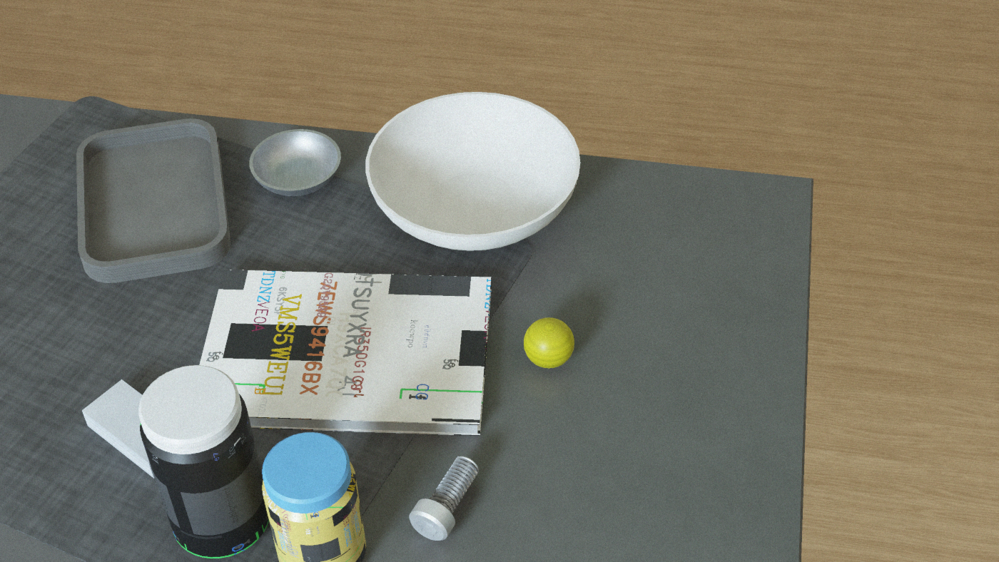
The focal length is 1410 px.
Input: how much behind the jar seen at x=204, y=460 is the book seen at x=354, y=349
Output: by 0.20 m
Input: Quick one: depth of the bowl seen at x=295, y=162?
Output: I'd estimate 1.28 m.
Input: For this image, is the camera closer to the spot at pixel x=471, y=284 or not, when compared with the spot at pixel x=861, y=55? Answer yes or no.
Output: Yes.
